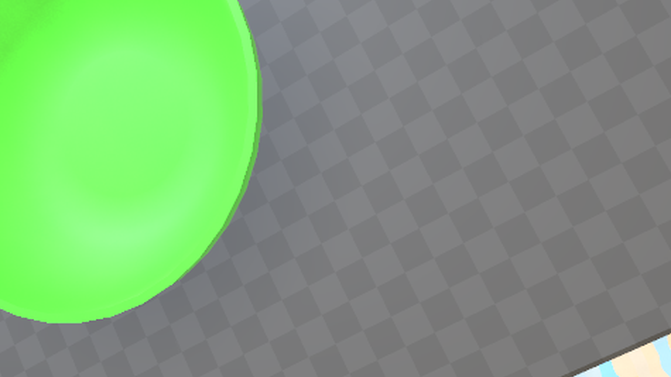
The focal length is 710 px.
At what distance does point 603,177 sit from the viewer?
0.23 m

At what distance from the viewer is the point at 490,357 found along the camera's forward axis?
9.20 inches

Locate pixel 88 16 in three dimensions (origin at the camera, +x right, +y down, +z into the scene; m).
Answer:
(-0.095, -0.066, 0.281)

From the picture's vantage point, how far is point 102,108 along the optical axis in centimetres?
28.1

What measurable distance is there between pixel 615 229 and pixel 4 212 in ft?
0.73

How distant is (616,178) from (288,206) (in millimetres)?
112

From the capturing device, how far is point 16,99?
0.29 m

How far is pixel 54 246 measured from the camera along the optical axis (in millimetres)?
274

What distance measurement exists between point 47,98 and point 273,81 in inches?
3.74

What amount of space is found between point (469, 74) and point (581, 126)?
0.134ft

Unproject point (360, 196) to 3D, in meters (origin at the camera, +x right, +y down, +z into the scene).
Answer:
(0.009, 0.003, 0.251)

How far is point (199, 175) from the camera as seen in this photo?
0.27 m

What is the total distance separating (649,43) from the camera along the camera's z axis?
224 millimetres

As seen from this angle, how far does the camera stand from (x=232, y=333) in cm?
26.3

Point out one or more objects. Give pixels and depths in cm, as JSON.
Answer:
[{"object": "bowl", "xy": [79, 127], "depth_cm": 28.3}]
